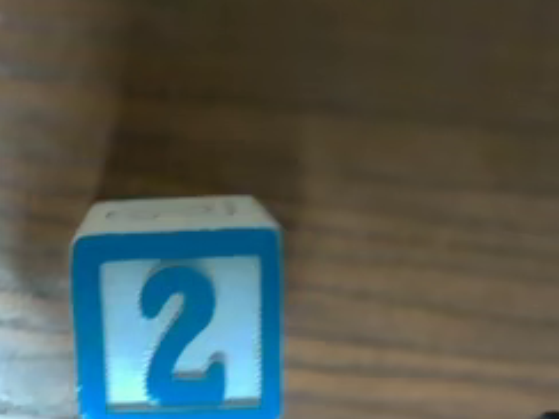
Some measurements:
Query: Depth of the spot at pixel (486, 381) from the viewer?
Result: 149 millimeters.
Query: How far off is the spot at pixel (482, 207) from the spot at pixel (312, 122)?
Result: 35 millimeters.
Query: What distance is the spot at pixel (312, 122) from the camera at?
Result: 136 millimeters.
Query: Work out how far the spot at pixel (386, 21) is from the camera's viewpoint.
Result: 136 millimeters.
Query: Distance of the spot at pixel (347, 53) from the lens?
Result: 135 millimeters.
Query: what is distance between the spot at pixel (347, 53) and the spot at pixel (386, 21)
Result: 9 millimeters.
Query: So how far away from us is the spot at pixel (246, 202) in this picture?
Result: 128 millimeters.
